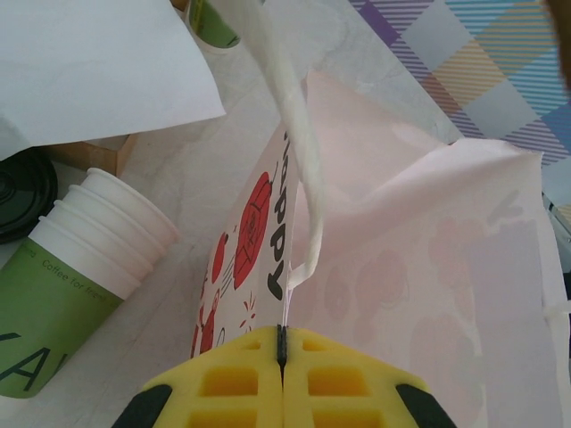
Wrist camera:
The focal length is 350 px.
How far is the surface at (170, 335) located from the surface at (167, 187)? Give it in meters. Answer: I'd say 0.14 m.
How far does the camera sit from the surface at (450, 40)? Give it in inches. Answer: The camera is 23 in from the surface at (450, 40).
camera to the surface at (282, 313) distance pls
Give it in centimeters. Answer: Depth: 10 cm.
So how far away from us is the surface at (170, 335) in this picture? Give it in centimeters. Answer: Roughly 31 cm.
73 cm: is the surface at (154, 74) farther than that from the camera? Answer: No
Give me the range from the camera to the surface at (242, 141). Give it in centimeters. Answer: About 40 cm from the camera.
